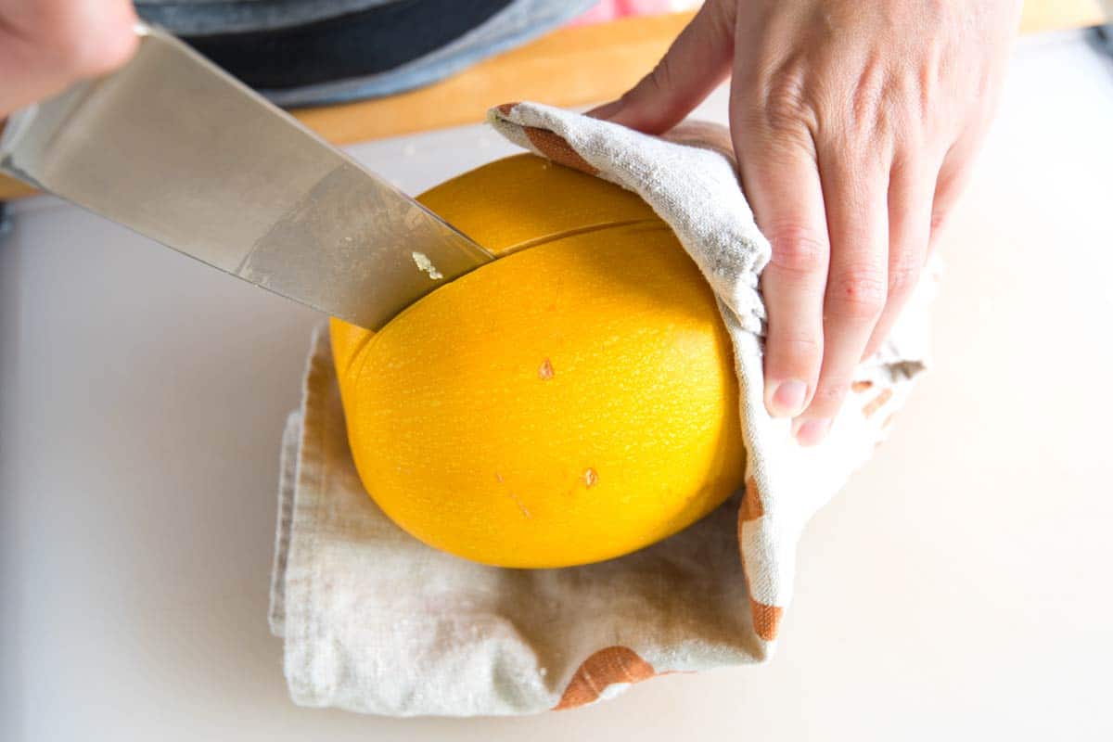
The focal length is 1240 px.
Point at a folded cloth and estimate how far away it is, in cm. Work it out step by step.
Pixel: (591, 611)
Edge pixels: (306, 704), (929, 282)
Size in the image = √((929 - 306)² + (704 - 282)²) = 752 px
True size ≈ 25.5 cm
Distance = focal length × true size / size in the image = 1240 × 25.5 / 752 = 42.0 cm
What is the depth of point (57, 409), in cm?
51.6
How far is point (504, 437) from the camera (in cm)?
36.8
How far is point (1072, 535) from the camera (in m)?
0.46
